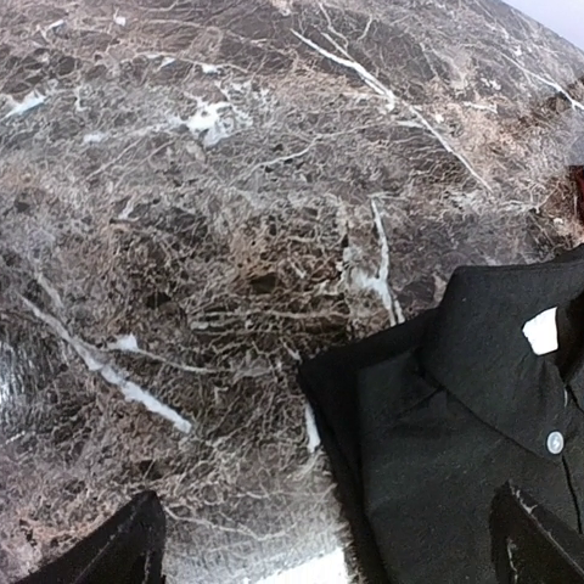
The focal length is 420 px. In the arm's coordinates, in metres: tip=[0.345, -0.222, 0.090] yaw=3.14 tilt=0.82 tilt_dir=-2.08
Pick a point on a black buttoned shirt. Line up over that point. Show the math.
Black buttoned shirt: pixel (512, 451)
Going straight down, the gripper lands at: (242, 472)
Error right in the picture ≈ 0.126 m
Error up in the picture ≈ -0.001 m
Picture right, in the arm's axes = (cos(yaw), sin(yaw)) = (cos(3.14), sin(3.14)) = (-1.000, 0.002)
Picture up, in the arm's axes = (-sin(yaw), cos(yaw)) = (-0.002, -1.000)
Move = error right × picture right + error up × picture up = 0.126 × (-1.000, 0.002) + (-0.001) × (-0.002, -1.000) = (-0.126, 0.001) m
New position = tip + move = (0.345, -0.222) + (-0.126, 0.001) = (0.219, -0.221) m
Distance to move = √((-0.126)² + 0.001²) = 0.126 m
Lined up to begin with (within 0.02 m)? 0.126 ≥ 0.02, so no
